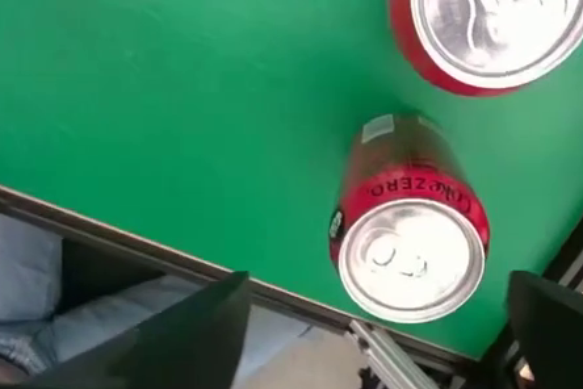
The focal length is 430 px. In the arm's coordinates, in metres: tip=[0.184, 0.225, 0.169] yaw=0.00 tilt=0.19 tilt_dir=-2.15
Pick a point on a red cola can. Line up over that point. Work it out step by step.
Red cola can: pixel (410, 229)
Where the gripper would land: (391, 195)
Gap right in the image ~ 0.008 m
Gap up in the image ~ -0.012 m
Image right, in the arm's axes = (cos(yaw), sin(yaw)) = (cos(0.00), sin(0.00)) = (1.000, 0.000)
Image up, in the arm's axes = (-sin(yaw), cos(yaw)) = (0.000, 1.000)
Move = gap right * image right + gap up * image up = 0.008 * (1.000, 0.000) + (-0.012) * (0.000, 1.000) = (0.008, -0.012) m
Target = tip + move = (0.184, 0.225) + (0.008, -0.012) = (0.192, 0.213) m
Length of the move = sqrt(0.008**2 + (-0.012)**2) = 0.014 m
Lined up already (within 0.02 m)? 0.014 < 0.02, so yes
